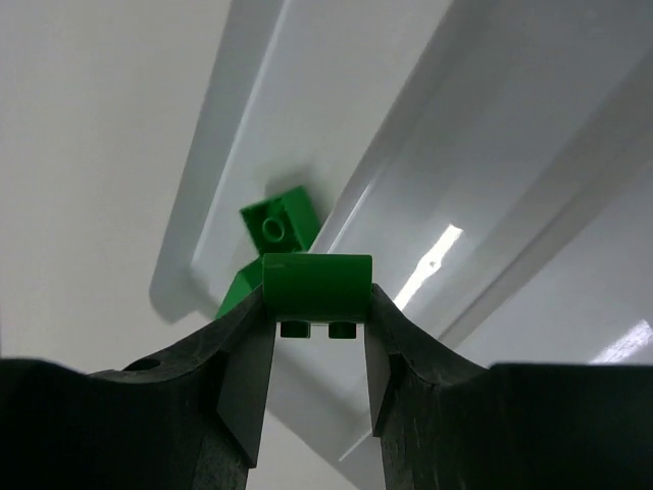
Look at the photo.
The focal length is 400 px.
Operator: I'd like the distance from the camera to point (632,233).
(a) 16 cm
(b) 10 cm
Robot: a
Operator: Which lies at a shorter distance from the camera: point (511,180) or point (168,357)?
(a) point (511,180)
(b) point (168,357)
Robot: b
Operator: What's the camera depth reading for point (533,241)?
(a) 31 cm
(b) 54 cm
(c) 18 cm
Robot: c
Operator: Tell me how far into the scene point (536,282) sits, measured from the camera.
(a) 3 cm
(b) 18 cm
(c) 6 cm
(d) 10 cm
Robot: b
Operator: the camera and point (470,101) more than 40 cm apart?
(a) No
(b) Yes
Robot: a
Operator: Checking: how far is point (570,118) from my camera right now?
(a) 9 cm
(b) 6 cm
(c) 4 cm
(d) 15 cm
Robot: d
